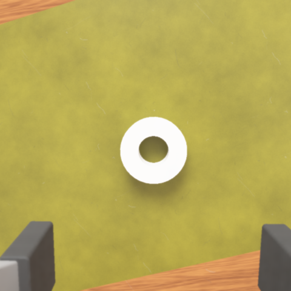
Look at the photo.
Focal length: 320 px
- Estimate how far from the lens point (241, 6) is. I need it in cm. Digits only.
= 32.4
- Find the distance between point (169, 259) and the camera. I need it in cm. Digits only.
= 36.4
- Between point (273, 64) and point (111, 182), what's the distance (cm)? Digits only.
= 21.0
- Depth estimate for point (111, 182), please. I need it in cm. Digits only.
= 35.3
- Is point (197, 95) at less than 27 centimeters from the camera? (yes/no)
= no
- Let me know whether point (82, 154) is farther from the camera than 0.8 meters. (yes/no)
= no
